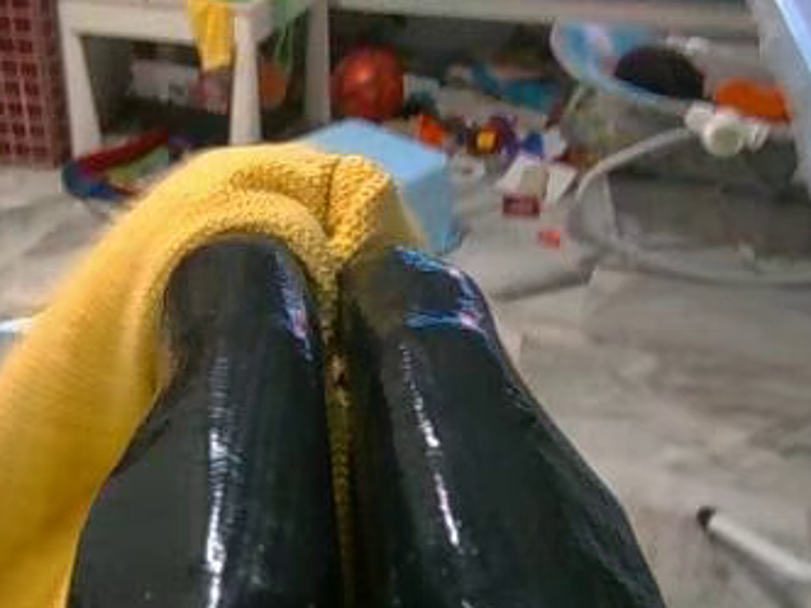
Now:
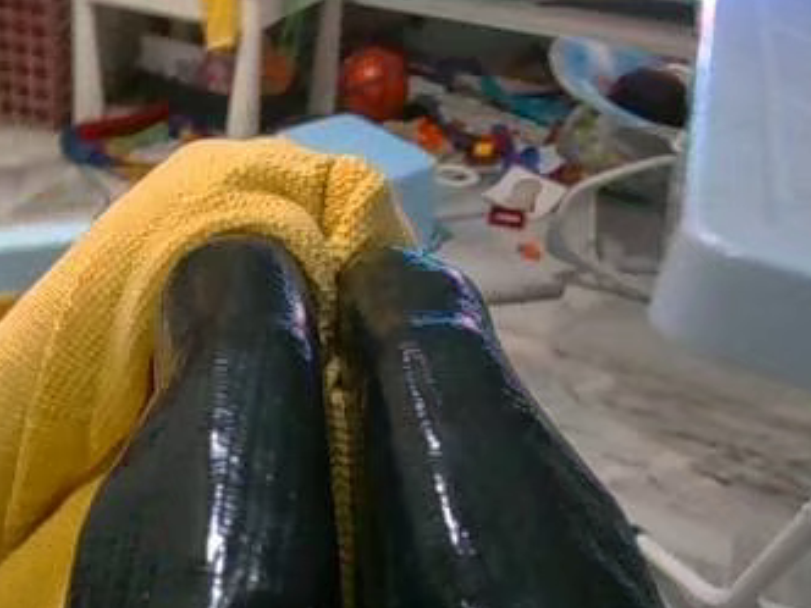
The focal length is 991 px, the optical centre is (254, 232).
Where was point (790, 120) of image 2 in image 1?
out of view
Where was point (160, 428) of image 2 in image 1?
on the gripper
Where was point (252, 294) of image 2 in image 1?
on the gripper
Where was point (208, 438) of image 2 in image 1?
on the gripper
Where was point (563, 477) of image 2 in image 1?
on the gripper
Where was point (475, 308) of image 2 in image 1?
on the gripper
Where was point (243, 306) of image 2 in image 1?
on the gripper
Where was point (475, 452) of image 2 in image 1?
on the gripper
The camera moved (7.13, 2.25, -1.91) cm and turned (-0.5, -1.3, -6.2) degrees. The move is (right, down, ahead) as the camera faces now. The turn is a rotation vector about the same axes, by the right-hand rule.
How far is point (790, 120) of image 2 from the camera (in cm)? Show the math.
In image 1: out of view, so can't triangulate
Depth by eye ≈ 44.6 cm
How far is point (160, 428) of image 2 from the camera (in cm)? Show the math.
In image 1: it moves with the camera, so can't triangulate
Depth by eye ≈ 6.8 cm
